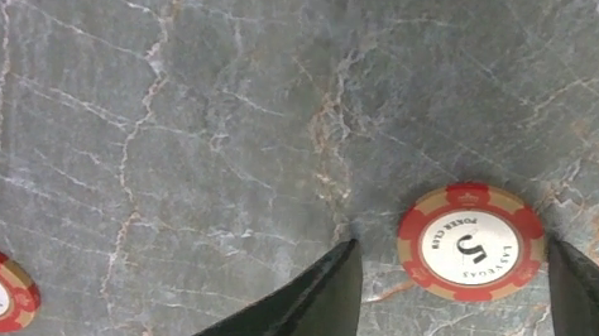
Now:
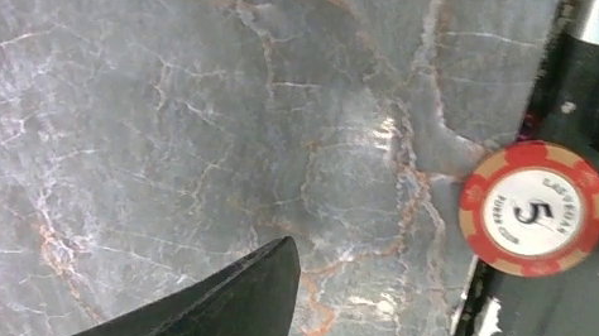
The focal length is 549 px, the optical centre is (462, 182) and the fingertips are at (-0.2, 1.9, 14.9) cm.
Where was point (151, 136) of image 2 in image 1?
[529, 29]
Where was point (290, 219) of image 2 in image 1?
out of view
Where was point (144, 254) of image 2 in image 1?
[435, 156]
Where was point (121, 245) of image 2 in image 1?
[416, 140]
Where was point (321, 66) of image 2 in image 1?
out of view
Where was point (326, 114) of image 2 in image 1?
out of view
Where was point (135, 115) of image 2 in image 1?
out of view
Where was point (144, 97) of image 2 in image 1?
out of view
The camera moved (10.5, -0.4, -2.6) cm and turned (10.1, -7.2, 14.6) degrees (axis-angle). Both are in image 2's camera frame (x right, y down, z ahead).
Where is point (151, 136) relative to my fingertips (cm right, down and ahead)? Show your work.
Same point in image 1: (529, 29)
Lens distortion: small
Without the rotation = (529, 29) rotated by (-10.1, 7.2, -14.6) degrees = (568, 106)
Shift in x = 568 − 151 = 417 px
Pixels from centre = 568 − 462 = 106 px
Depth = (focal length × move right − pixels from centre × move ahead) / shift = (549 × 10.5 − 106 × (-2.6)) / 417 = (5764.5 − (-275.6)) / 417 = 6040.1 / 417 = 14.5 cm
Right of the camera = (x − centre x) × depth / focal length = (151 − 462) × 14.5 / 549 = -8.2 cm
Down from the camera = (y − centre y) × depth / focal length = (136 − 182) × 14.5 / 549 = -1.2 cm
From the fingertips = (right, down, depth) − fingertips = (-8.2, -1.2, 14.5) − (-0.2, 1.9, 14.9) = (-8.0, -3.1, -0.4) cm
If I closed now, would that point be between the fingertips? no
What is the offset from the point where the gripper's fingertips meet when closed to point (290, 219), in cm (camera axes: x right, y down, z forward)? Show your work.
Same point in image 1: out of view, so can't triangulate
Depth by eye ≈ 15.4 cm
Right of the camera = (x − centre x) × depth / focal length = (290 − 462) × 15.4 / 549 = -4.8 cm
Down from the camera = (y − centre y) × depth / focal length = (219 − 182) × 15.4 / 549 = 1.0 cm
From the fingertips = (right, down, depth) − fingertips = (-4.8, 1.0, 15.4) − (-0.2, 1.9, 14.9) = (-4.6, -0.9, 0.5) cm
If I closed now, would that point be between the fingertips? maybe
